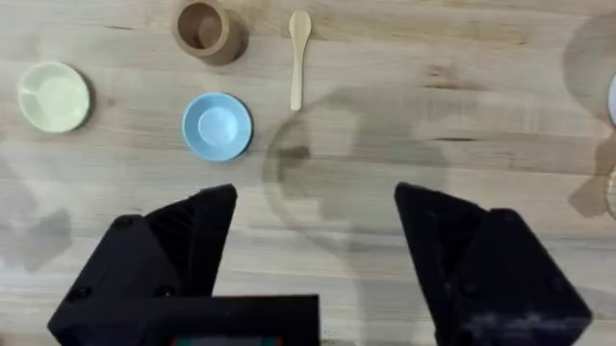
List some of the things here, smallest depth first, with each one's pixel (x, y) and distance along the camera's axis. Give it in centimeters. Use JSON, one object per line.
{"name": "brown wooden cup", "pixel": [206, 31], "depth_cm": 38.5}
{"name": "wooden spoon", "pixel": [300, 26], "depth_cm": 39.3}
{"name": "white plate", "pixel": [55, 98], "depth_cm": 40.2}
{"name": "blue bowl", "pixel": [218, 127], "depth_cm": 40.8}

